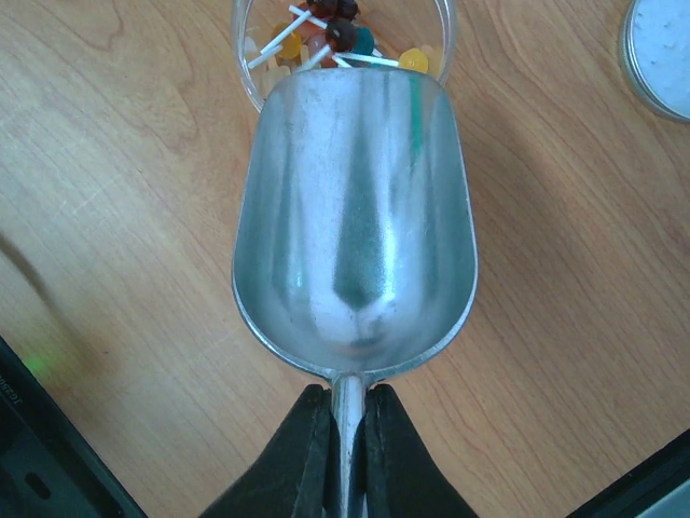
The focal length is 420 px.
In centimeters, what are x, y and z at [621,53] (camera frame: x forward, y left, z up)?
(21.4, -14.1, 10.5)

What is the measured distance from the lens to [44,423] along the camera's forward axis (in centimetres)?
21.6

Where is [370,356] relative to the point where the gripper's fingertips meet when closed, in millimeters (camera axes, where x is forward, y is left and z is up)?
(5, -5, 11)

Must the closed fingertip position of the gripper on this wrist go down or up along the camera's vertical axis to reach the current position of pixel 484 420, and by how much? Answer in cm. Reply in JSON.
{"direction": "down", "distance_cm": 5.3}

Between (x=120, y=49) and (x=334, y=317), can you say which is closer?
(x=334, y=317)

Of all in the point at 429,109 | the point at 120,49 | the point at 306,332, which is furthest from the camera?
the point at 120,49

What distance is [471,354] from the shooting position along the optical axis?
0.222 m

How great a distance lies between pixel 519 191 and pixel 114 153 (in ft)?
0.678

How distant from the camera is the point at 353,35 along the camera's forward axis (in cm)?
18.7

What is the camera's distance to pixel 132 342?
217 mm

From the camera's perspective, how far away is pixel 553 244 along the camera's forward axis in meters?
0.220

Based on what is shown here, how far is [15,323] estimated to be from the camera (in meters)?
0.214

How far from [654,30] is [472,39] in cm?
9.3

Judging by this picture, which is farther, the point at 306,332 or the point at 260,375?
the point at 260,375

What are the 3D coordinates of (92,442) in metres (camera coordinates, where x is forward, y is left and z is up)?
(0.219, 0.133, -0.097)

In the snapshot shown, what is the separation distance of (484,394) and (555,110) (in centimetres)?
15.3

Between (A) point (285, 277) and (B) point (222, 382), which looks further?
(B) point (222, 382)

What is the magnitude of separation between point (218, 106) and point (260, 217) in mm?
122

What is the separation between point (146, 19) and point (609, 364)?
298 mm

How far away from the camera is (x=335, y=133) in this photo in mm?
126

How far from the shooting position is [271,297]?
10.5cm

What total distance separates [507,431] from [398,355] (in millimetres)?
162

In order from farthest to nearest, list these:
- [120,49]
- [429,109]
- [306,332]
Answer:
[120,49] → [429,109] → [306,332]

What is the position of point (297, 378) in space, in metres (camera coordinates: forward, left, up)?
(0.221, 0.025, -0.063)

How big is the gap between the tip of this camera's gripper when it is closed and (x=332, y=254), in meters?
0.040

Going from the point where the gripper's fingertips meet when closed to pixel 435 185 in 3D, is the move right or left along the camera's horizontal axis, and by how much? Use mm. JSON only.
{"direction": "right", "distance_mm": 24}

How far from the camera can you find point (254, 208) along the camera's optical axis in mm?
117
